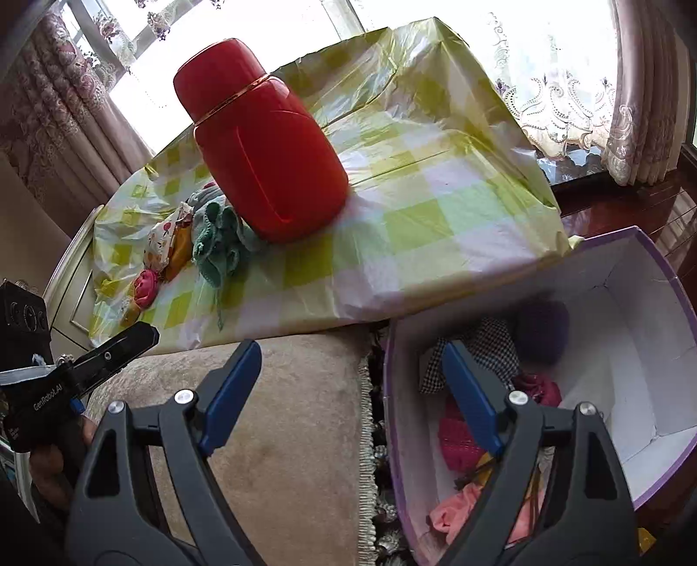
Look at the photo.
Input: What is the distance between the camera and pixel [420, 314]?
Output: Approx. 234 mm.
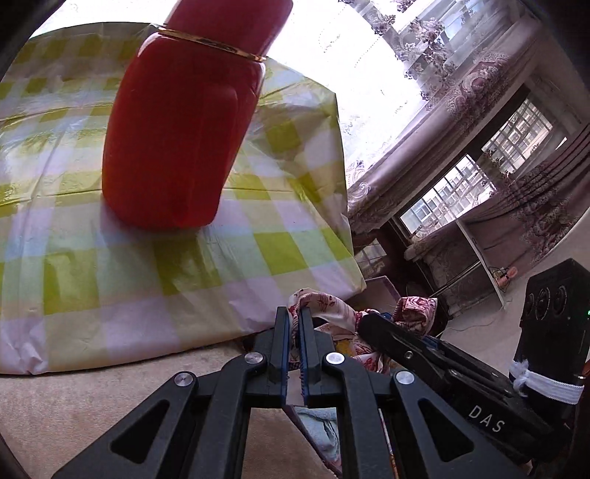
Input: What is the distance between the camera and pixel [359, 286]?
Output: Approx. 312 mm.
